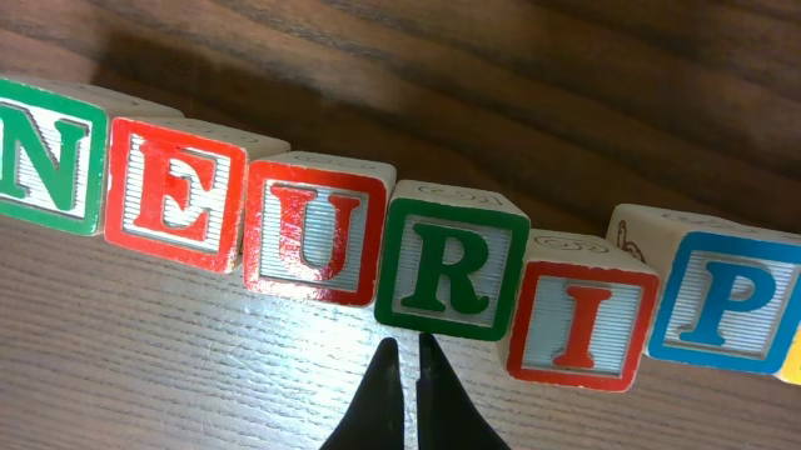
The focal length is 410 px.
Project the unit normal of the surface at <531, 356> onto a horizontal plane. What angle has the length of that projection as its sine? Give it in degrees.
1 degree
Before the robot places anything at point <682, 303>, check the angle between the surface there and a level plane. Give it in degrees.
2 degrees
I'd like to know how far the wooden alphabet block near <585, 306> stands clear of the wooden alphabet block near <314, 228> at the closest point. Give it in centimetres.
3.0 centimeters
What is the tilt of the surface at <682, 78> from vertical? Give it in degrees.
90 degrees
